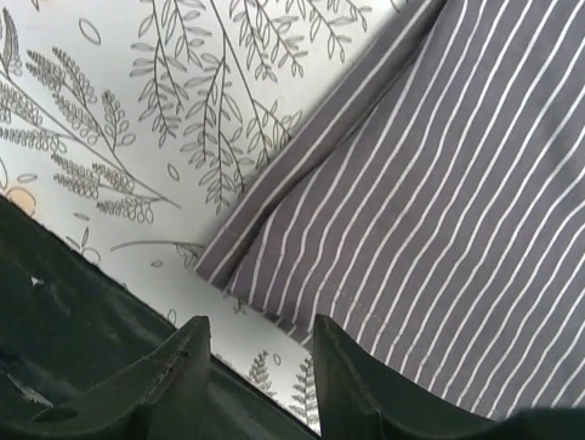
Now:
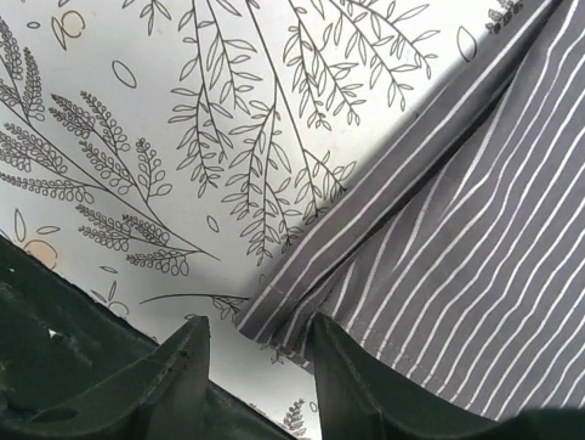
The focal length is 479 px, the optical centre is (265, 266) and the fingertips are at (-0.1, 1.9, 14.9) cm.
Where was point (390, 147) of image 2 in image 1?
[330, 94]
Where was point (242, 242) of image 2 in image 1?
[200, 190]
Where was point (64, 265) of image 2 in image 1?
[42, 212]
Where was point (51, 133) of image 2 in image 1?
[28, 86]
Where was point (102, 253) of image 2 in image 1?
[75, 200]
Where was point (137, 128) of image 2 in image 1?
[103, 81]
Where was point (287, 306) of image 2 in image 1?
[242, 251]
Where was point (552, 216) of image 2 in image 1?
[494, 162]
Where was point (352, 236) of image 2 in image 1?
[300, 182]
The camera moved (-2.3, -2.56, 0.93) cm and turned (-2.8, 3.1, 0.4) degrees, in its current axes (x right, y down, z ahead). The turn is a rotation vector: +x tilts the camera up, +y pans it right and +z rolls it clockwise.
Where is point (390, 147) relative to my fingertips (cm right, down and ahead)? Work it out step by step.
Same point in image 1: (330, 94)
Lens distortion: small
With the camera's turn undone = (330, 94) rotated by (2.8, -3.1, -0.4) degrees = (303, 68)
Parallax in x = 303 − 390 = -87 px
Pixels from centre = 303 − 265 = 38 px
Depth = (focal length × move right − pixels from centre × move ahead) ÷ parallax = (479 × (-2.3) − 38 × 0.93) ÷ (-87) = (-1101.7 − 35.34) ÷ (-87) = -1137.04 ÷ (-87) = 13.1 cm
Right of the camera = (x − centre x) × depth ÷ focal length = (390 − 265) × 13.1 ÷ 479 = 3.4 cm
Down from the camera = (y − centre y) × depth ÷ focal length = (147 − 266) × 13.1 ÷ 479 = -3.3 cm
Offset = (right, down, depth) − fingertips = (3.4, -3.3, 13.1) − (-0.1, 1.9, 14.9) = (3.5, -5.2, -1.8) cm
Between the fingers? no
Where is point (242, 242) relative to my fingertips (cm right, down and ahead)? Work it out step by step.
Same point in image 1: (200, 190)
Lens distortion: small
With the camera's turn undone = (200, 190) rotated by (2.8, -3.1, -0.4) degrees = (172, 166)
Parallax in y = 166 − 242 = -76 px
Pixels from centre = 166 − 266 = -100 px
Depth = (focal length × move down − pixels from centre × move ahead) ÷ parallax = (479 × (-2.56) − (-100) × 0.93) ÷ (-76) = (-1226.24 − (-93)) ÷ (-76) = -1133.24 ÷ (-76) = 14.9 cm
Right of the camera = (x − centre x) × depth ÷ focal length = (242 − 265) × 14.9 ÷ 479 = -0.7 cm
Down from the camera = (y − centre y) × depth ÷ focal length = (242 − 266) × 14.9 ÷ 479 = -0.7 cm
Offset = (right, down, depth) − fingertips = (-0.7, -0.7, 14.9) − (-0.1, 1.9, 14.9) = (-0.6, -2.6, 0.0) cm
Between the fingers? no
